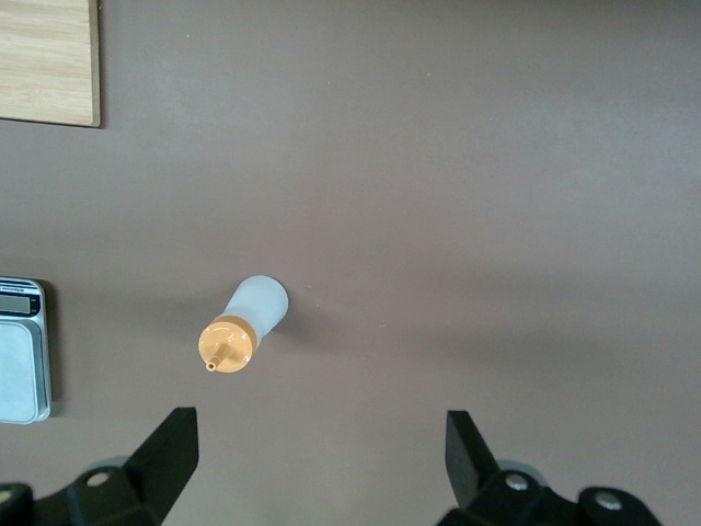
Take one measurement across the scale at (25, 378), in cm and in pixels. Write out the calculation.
Real size ≈ 19.7 cm
Opposite edges: (25, 279), (25, 423)
Apparent size = 423 - 279 = 144 px
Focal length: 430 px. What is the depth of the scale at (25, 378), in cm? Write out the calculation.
Depth = focal length × real size / apparent size = 430 × 19.7 / 144 = 58.8 cm
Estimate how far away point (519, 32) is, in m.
0.489
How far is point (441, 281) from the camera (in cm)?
55.1
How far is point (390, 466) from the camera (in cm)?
61.0
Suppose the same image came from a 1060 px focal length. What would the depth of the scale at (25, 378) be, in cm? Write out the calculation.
Depth = focal length × real size / apparent size = 1060 × 19.7 / 144 = 145.0 cm
